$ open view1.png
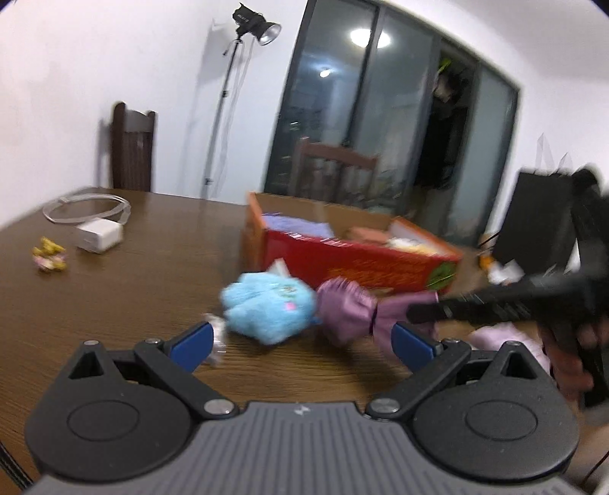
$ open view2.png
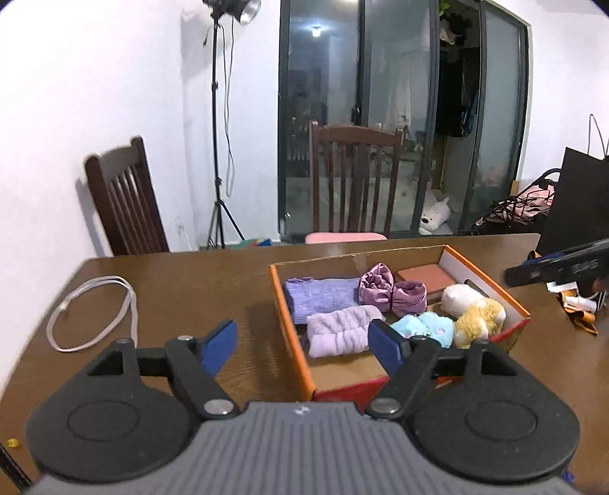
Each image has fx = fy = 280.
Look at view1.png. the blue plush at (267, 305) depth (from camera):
24 centimetres.
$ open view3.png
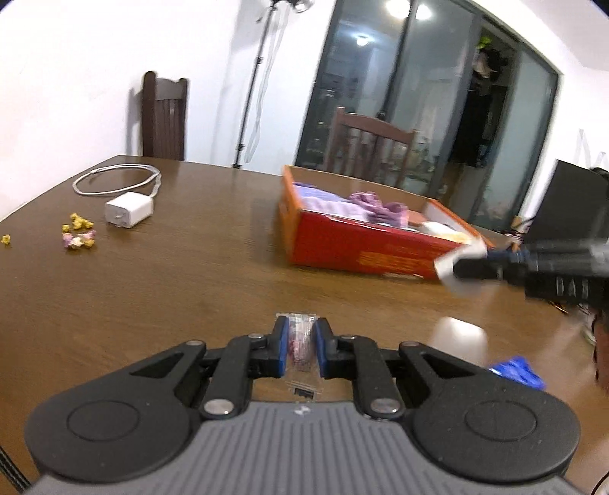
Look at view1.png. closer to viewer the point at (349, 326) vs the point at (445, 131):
The point at (349, 326).
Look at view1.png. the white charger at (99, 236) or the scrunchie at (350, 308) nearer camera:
The scrunchie.
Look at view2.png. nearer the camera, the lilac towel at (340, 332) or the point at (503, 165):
The lilac towel at (340, 332).
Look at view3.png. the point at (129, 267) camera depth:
26 centimetres.
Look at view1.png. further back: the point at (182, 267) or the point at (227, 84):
The point at (227, 84).
